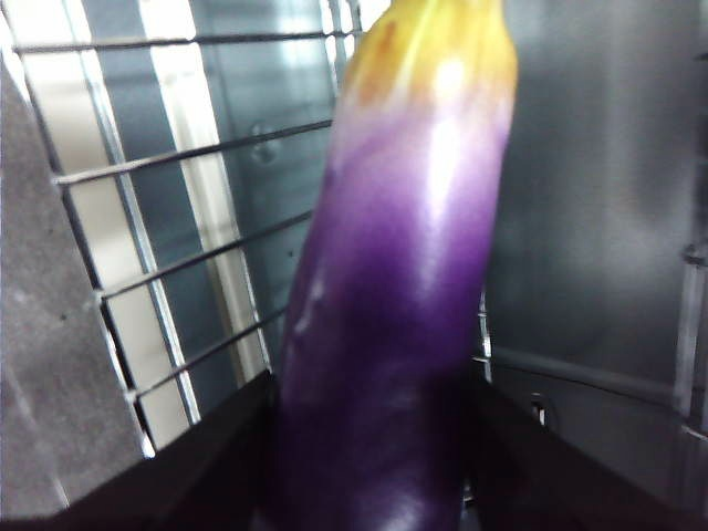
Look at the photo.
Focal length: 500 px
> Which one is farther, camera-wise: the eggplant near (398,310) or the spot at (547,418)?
The spot at (547,418)
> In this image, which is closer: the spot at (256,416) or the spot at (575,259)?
The spot at (256,416)
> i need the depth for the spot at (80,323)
About 17.3 centimeters
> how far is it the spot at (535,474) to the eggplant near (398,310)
About 3.2 centimeters
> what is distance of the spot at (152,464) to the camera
About 8.0 centimeters
